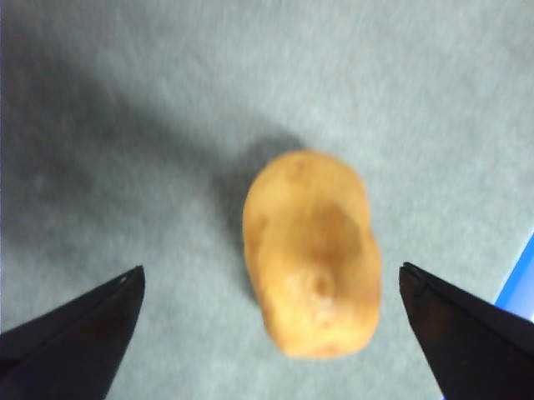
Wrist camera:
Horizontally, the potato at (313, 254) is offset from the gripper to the right.
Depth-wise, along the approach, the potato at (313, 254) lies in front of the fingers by 0.6 inches.
